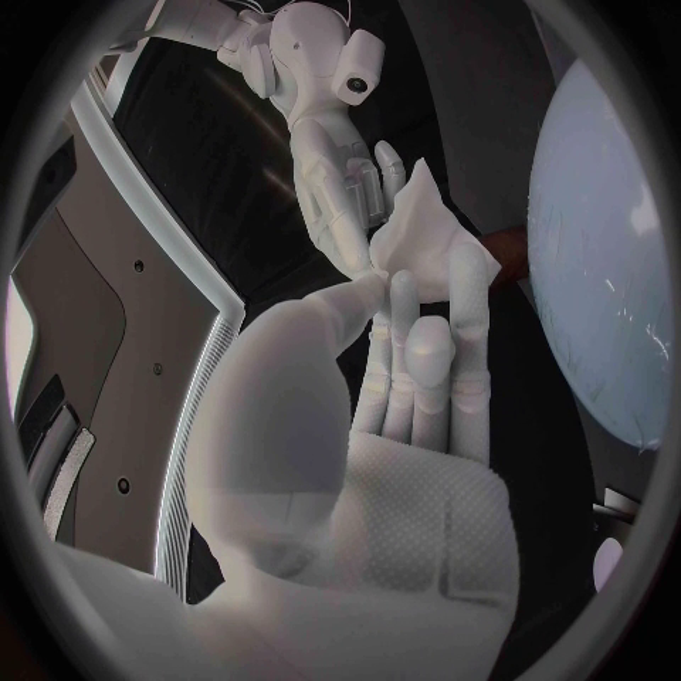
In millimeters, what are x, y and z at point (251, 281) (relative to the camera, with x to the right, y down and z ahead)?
(-747, -400, 1453)

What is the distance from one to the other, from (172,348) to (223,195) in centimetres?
86.1

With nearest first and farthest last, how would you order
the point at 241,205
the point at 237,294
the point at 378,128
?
the point at 378,128
the point at 241,205
the point at 237,294

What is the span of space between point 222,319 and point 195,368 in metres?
0.39

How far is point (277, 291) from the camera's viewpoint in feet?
4.54

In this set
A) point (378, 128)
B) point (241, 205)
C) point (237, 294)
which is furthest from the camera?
point (237, 294)

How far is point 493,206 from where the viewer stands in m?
0.32

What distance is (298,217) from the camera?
107.3cm

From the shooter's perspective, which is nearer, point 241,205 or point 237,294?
point 241,205

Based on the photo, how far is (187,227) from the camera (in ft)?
3.60

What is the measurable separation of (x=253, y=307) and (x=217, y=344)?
394 millimetres

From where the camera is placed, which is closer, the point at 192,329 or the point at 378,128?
the point at 378,128

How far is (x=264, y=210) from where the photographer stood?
105.0 centimetres

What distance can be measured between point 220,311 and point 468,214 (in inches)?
63.84

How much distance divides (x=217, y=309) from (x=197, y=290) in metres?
0.21

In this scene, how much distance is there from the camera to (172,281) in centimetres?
99.3

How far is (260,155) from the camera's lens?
0.82 metres

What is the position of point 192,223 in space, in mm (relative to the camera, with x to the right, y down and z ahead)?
(-1127, -714, 1078)

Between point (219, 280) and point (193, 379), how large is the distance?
674 millimetres

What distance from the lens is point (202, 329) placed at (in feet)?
3.91

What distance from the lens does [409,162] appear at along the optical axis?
0.84 meters

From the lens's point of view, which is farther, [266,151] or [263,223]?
[263,223]

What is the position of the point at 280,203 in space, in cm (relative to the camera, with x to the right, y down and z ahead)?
(-37.9, -67.7, 102.2)
